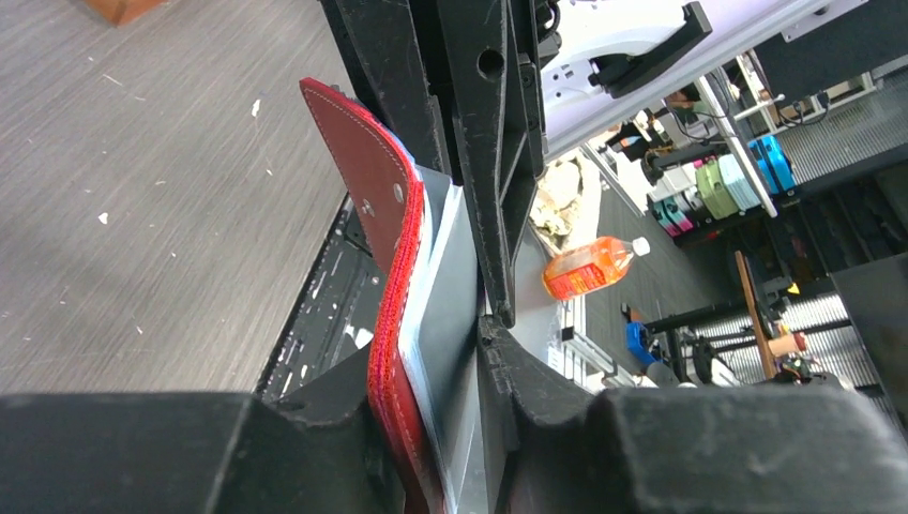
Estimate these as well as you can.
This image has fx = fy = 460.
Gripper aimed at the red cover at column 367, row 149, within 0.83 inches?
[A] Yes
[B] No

B

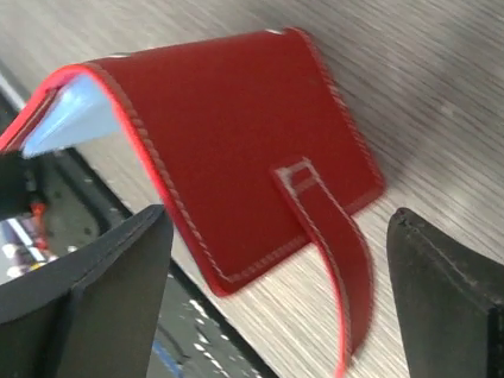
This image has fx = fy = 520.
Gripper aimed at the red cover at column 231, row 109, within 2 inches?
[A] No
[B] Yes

B

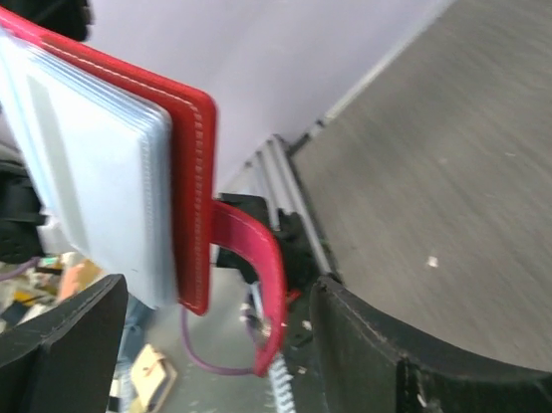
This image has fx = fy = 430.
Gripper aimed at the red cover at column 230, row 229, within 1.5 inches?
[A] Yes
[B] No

A

